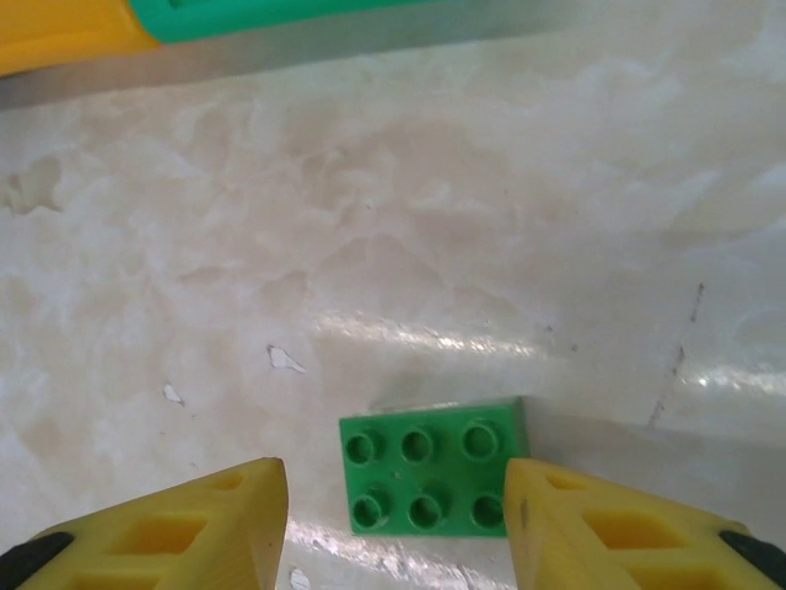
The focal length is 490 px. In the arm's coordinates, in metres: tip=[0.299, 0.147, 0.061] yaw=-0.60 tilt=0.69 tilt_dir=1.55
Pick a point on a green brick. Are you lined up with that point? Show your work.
Green brick: at (432, 477)
Going straight down, the gripper lands at: (444, 453)
Gap right in the picture ~ -0.004 m
Gap up in the picture ~ -0.007 m
Picture right, in the arm's axes = (cos(yaw), sin(yaw)) = (cos(-0.60), sin(-0.60)) = (0.825, -0.565)
Picture up, in the arm's axes = (-sin(yaw), cos(yaw)) = (0.565, 0.825)
Move = gap right * picture right + gap up * picture up = -0.004 * (0.825, -0.565) + (-0.007) * (0.565, 0.825) = (-0.007, -0.004) m
Goal = tip + move = (0.299, 0.147) + (-0.007, -0.004) = (0.292, 0.143) m
Length of the move = sqrt((-0.007)**2 + (-0.004)**2) = 0.008 m
Lined up (within 0.02 m)? 0.008 < 0.02, so yes
